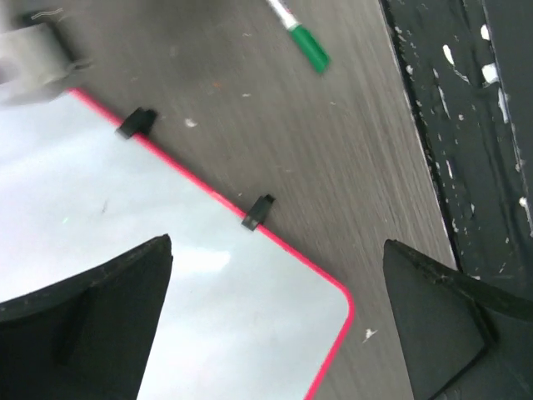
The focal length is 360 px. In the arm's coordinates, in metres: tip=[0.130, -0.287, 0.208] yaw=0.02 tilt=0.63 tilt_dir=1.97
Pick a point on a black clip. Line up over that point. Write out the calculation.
Black clip: at (259, 212)
Spot straight below the gripper: (333, 162)
Offset right in the image ≈ -0.062 m
Offset up in the image ≈ -0.044 m
Image right, in the arm's axes = (cos(yaw), sin(yaw)) = (cos(0.02), sin(0.02)) = (1.000, 0.020)
Image up, in the arm's axes = (-sin(yaw), cos(yaw)) = (-0.020, 1.000)
Move = offset right · image right + offset up · image up = -0.062 · (1.000, 0.020) + (-0.044) · (-0.020, 1.000) = (-0.061, -0.045) m
New position = tip + move = (0.130, -0.287) + (-0.061, -0.045) = (0.069, -0.332) m
Distance to move = √((-0.061)² + (-0.045)²) = 0.076 m
Lined up before the move (within 0.02 m)? 0.076 ≥ 0.02, so no
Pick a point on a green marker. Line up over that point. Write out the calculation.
Green marker: at (303, 37)
Spot straight below the gripper: (333, 162)
Offset right in the image ≈ -0.027 m
Offset up in the image ≈ 0.102 m
Image right, in the arm's axes = (cos(yaw), sin(yaw)) = (cos(0.02), sin(0.02)) = (1.000, 0.020)
Image up, in the arm's axes = (-sin(yaw), cos(yaw)) = (-0.020, 1.000)
Move = offset right · image right + offset up · image up = -0.027 · (1.000, 0.020) + 0.102 · (-0.020, 1.000) = (-0.029, 0.101) m
New position = tip + move = (0.130, -0.287) + (-0.029, 0.101) = (0.101, -0.186) m
Distance to move = √((-0.029)² + 0.101²) = 0.105 m
Lined up before the move (within 0.02 m)? 0.105 ≥ 0.02, so no
